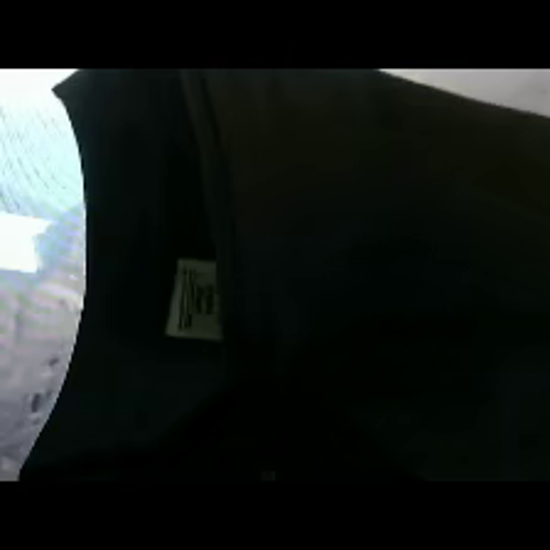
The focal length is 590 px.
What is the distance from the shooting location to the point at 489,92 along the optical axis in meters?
0.234

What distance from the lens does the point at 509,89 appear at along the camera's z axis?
23.5 centimetres
